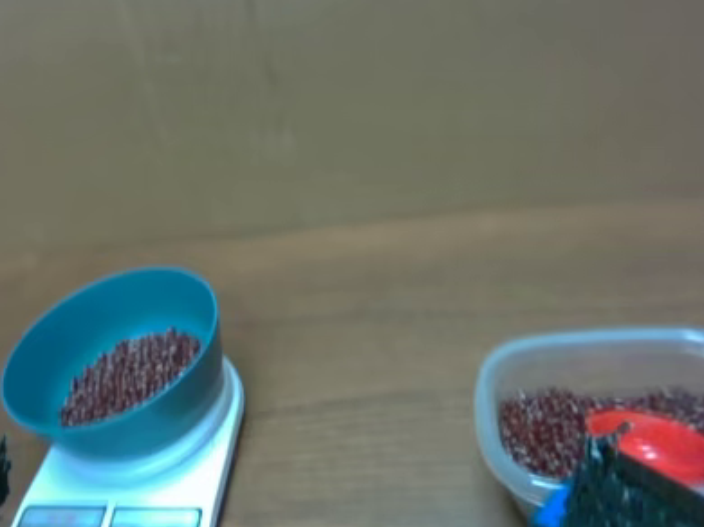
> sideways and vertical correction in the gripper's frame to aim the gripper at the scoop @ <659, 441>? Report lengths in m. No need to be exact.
0.21 right, 0.16 down
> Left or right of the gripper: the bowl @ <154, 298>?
left
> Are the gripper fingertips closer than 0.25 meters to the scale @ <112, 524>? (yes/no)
no
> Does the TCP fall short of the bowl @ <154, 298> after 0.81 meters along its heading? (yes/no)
no
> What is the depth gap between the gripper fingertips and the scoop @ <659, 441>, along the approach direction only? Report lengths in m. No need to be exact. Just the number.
0.19
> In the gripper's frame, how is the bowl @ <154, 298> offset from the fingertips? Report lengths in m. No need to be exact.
0.12 left, 0.17 down, 0.37 forward
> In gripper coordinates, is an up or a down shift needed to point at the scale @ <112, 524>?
down
